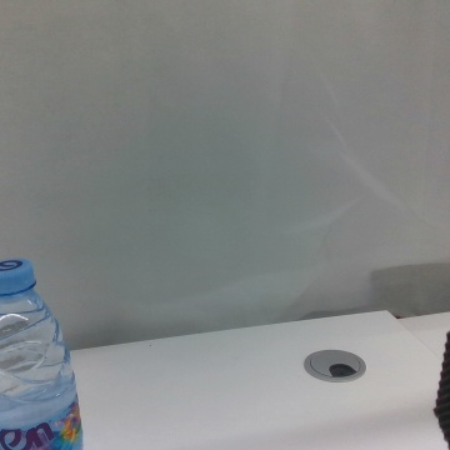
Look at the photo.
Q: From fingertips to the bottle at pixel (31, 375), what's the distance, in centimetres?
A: 26.1 centimetres
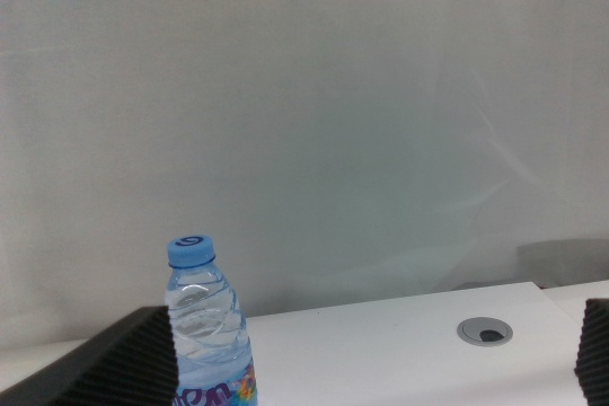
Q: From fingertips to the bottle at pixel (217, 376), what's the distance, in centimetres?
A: 27.8 centimetres
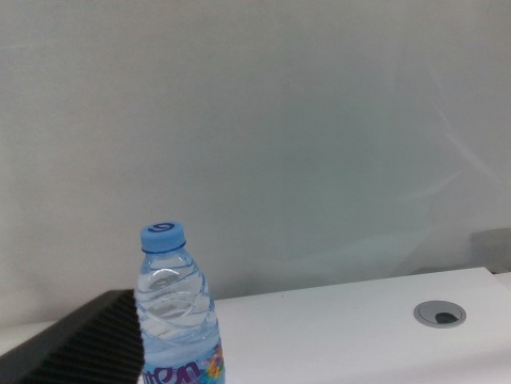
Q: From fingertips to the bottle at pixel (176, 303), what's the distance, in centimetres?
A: 25.5 centimetres
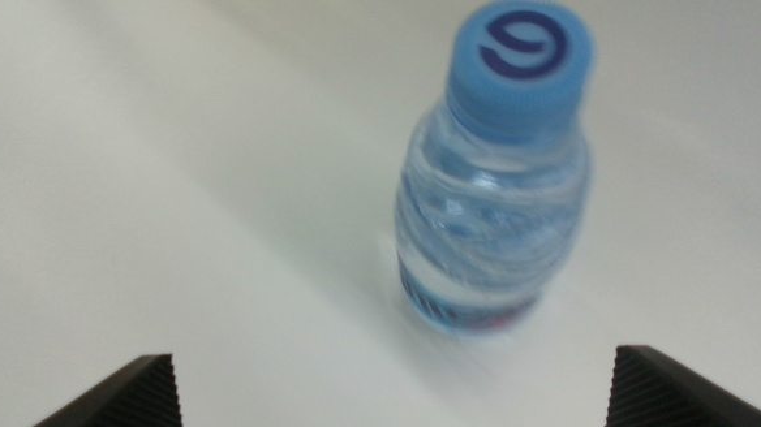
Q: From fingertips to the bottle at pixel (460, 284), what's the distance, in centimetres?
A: 11.2 centimetres
